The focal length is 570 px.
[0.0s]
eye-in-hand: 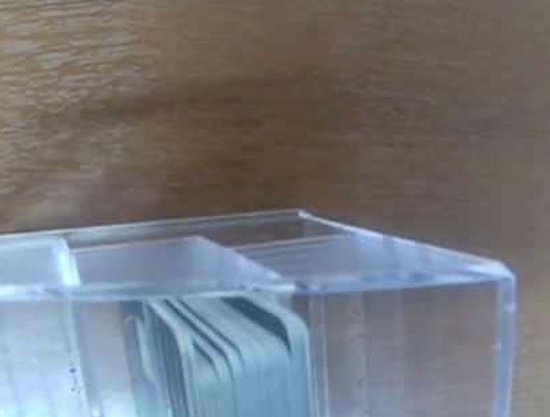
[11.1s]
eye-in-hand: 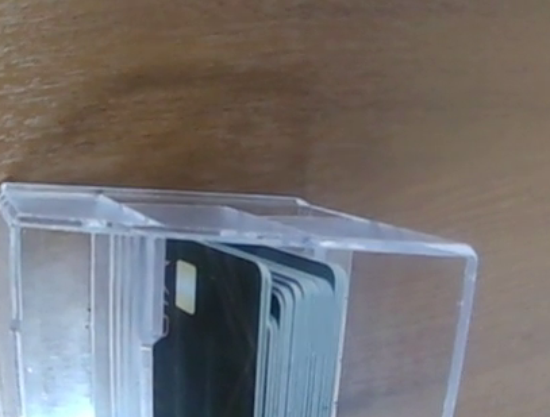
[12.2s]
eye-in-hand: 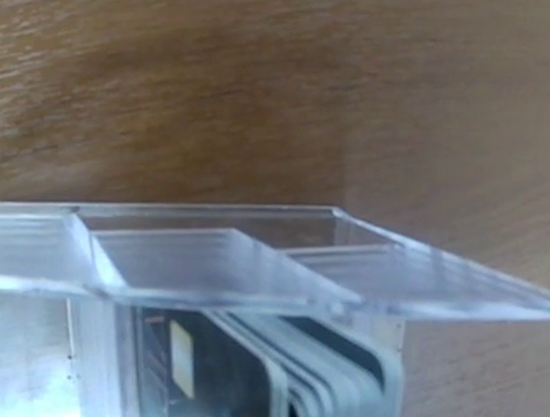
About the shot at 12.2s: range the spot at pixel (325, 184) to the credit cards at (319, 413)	2.6 in
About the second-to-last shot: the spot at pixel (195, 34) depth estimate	6.3 in
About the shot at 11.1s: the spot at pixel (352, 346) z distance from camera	7.1 in
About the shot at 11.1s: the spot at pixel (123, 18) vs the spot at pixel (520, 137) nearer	the spot at pixel (123, 18)
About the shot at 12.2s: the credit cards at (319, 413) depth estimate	2.8 in
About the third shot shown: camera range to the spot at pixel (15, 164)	4.6 in
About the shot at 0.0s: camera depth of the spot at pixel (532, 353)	5.7 in
